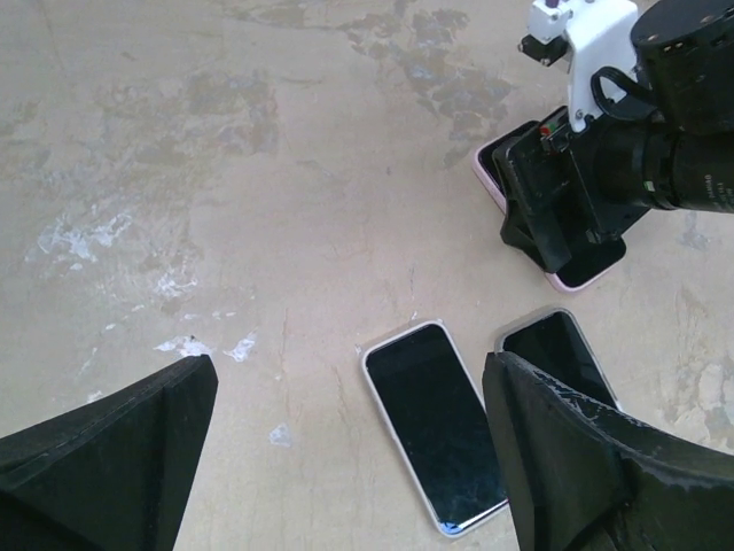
Input: Point 704,510 — depth?
A) 1.4in B) 0.9in C) 3.0in D) 2.0in
Output: D
Input: Depth reading at point 16,388?
A) 13.4in B) 9.5in C) 18.9in
Output: A
Input: Tell me which of point 159,282 and point 92,503 is more distant from the lens.
A) point 159,282 B) point 92,503
Output: A
Input: What's the distance to point 127,142 from the camera position?
A) 38.4in B) 60.2in C) 24.6in D) 15.7in
Output: D
Input: Calculate the distance from point 704,510 to point 127,142.
A) 82.6in B) 29.0in C) 48.9in D) 17.1in
Output: D
Input: When you look at this picture and think about how far things are from the camera, which would you say is nearer, point 39,509 or point 180,400?
A) point 39,509 B) point 180,400
Output: A
Input: How far apart are point 180,400 and point 39,509 in real space, point to point?
A) 0.8in B) 1.3in C) 3.1in D) 2.0in
Output: D
